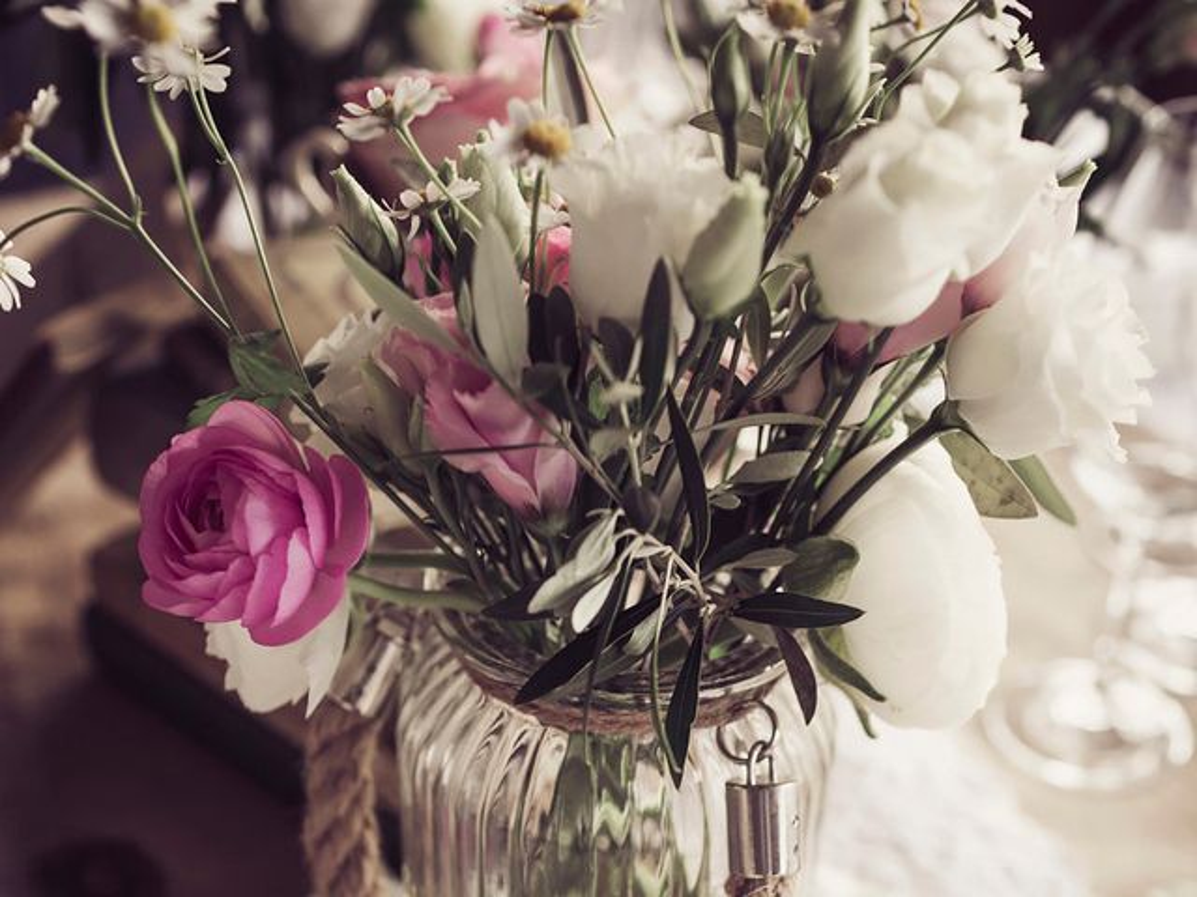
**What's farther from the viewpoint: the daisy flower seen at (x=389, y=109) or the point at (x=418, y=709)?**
point at (x=418, y=709)

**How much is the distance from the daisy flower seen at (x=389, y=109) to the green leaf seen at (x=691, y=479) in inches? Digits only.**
4.1

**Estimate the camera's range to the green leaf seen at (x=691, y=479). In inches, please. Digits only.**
18.3

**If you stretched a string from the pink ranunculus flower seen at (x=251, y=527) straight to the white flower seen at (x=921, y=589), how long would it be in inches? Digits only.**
6.2

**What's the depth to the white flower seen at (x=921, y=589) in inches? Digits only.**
19.7

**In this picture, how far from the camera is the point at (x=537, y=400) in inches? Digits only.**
17.3

